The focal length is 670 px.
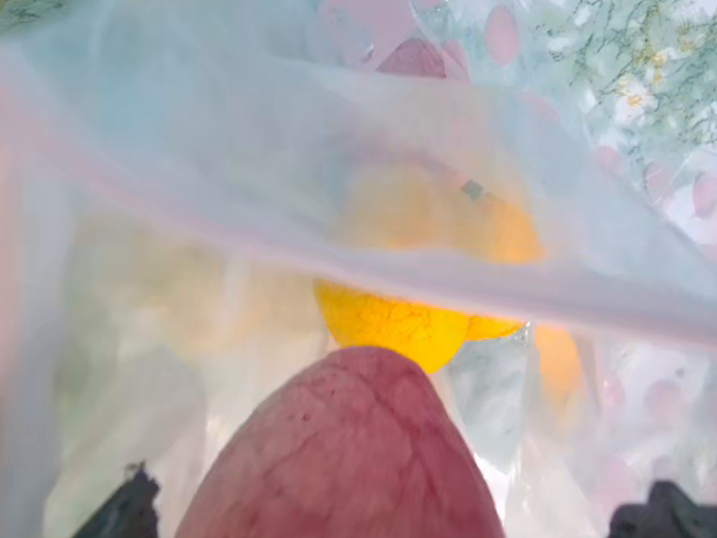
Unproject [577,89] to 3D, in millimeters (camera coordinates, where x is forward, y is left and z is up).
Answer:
(396, -135, 105)

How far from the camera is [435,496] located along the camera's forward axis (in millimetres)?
122

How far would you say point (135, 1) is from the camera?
0.294 m

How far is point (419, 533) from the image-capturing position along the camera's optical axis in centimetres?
11.8

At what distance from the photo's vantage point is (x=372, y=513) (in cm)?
11.8

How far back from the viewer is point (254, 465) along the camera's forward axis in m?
0.123

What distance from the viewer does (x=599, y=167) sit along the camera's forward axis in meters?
0.387

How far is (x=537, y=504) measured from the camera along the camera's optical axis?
35.0cm

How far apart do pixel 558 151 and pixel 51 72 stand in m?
0.261

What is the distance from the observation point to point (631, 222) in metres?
0.379

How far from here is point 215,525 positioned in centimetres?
11.9

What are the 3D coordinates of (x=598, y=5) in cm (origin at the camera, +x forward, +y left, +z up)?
(41.4, -15.9, 16.3)

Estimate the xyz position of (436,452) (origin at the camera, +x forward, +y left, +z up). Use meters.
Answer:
(0.127, -0.014, -0.029)
